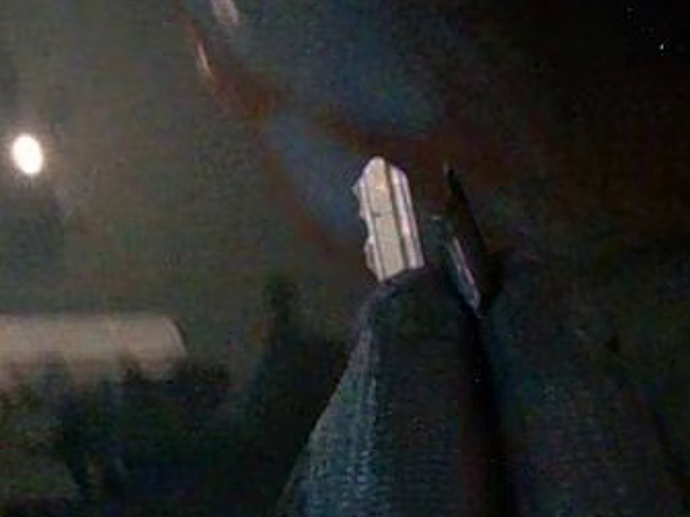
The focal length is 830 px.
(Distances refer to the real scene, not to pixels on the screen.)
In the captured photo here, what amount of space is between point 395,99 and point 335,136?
0.55 inches

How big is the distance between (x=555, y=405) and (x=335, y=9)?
0.109m

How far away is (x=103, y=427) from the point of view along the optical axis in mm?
133

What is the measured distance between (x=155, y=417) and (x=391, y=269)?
45 millimetres

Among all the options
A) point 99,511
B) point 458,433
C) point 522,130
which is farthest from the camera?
point 522,130

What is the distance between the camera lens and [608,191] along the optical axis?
159 mm

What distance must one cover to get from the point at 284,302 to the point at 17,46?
0.207 feet

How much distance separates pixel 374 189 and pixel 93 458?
62 mm

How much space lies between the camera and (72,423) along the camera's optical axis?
132 mm

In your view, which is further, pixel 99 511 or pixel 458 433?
pixel 99 511

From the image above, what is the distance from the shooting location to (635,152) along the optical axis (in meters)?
0.162

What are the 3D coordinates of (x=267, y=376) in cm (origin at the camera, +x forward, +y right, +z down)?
(13.9, -1.3, 1.9)

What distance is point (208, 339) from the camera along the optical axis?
13.9cm

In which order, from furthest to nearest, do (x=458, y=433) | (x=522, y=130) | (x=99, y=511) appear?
(x=522, y=130)
(x=99, y=511)
(x=458, y=433)

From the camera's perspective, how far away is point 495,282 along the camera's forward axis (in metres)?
0.085

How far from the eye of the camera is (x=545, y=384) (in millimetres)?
68

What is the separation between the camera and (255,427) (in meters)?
0.137

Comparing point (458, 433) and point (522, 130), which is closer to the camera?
point (458, 433)

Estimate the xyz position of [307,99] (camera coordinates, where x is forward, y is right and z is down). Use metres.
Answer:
(0.151, -0.007, -0.029)

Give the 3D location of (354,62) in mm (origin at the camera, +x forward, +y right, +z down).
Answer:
(154, 2, -37)

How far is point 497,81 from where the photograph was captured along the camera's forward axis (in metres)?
0.159

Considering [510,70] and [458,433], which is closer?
[458,433]

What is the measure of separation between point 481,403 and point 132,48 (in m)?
0.104
